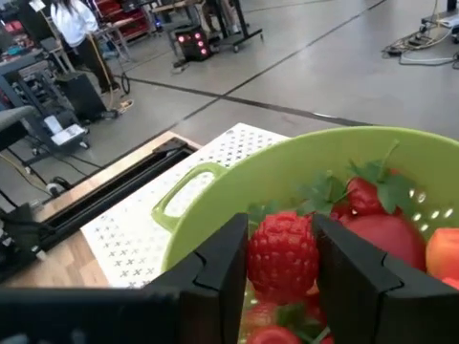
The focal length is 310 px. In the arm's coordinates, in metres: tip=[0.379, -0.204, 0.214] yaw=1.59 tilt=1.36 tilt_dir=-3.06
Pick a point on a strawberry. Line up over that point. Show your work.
Strawberry: at (281, 252)
Spot straight below the gripper: (280, 225)
Gap right in the picture ≈ 0.001 m
Gap up in the picture ≈ -0.018 m
Picture right, in the arm's axes = (cos(yaw), sin(yaw)) = (cos(1.59), sin(1.59)) = (-0.019, 1.000)
Picture up, in the arm's axes = (-sin(yaw), cos(yaw)) = (-1.000, -0.019)
Move = gap right * picture right + gap up * picture up = 0.001 * (-0.019, 1.000) + (-0.018) * (-1.000, -0.019) = (0.018, 0.001) m
Target = tip + move = (0.379, -0.204) + (0.018, 0.001) = (0.397, -0.203) m
Length of the move = sqrt(0.018^2 + 0.001^2) = 0.018 m
Lined up already (within 0.02 m)? 0.018 < 0.02, so yes
